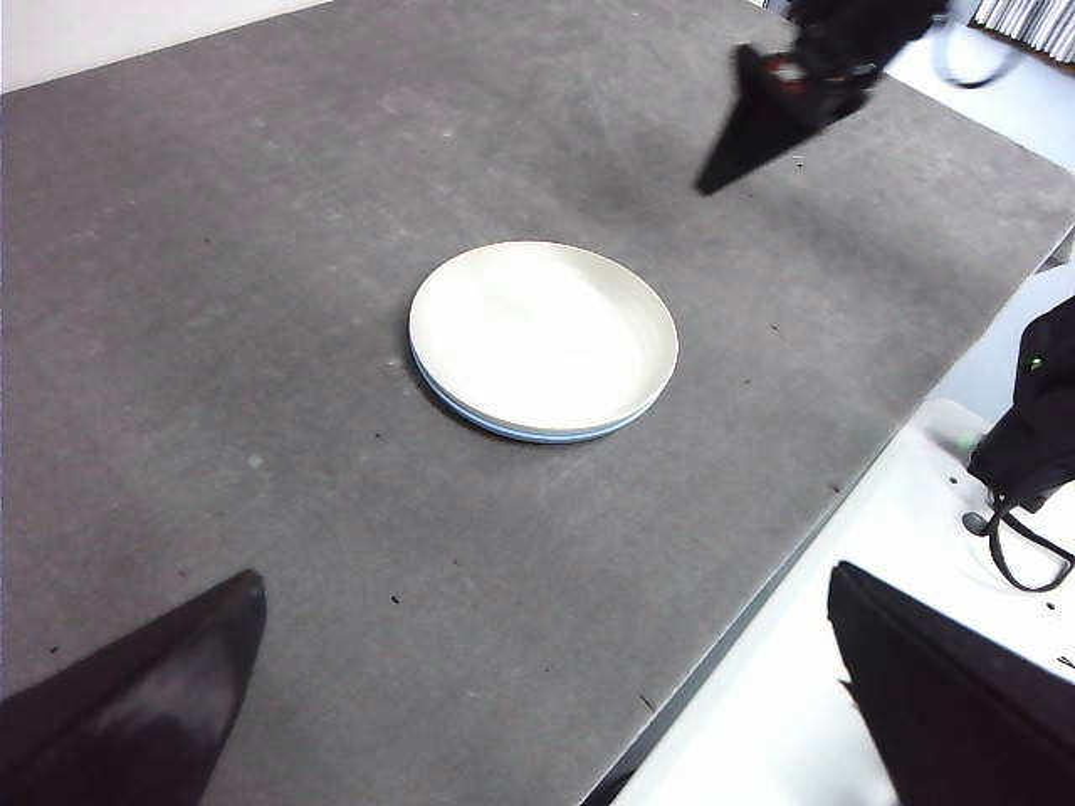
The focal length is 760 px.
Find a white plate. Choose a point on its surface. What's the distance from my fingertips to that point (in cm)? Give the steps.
Where the fingertips would meet: pixel (556, 587), depth ≈ 12.3 cm
White plate: pixel (543, 336), depth ≈ 60.0 cm
Ahead = object depth − fingertip depth = 60.0 − 12.3 = 47.7 cm
Right of the fingertips ≈ -0.6 cm
Down from the fingertips ≈ -8.3 cm
Straight-line distance = √(ahead² + right² + down²) = √(47.7² + (-0.6)² + (-8.3)²) = 48.4 cm
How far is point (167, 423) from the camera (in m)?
0.511
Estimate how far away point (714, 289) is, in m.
0.677
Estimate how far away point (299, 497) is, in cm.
49.0
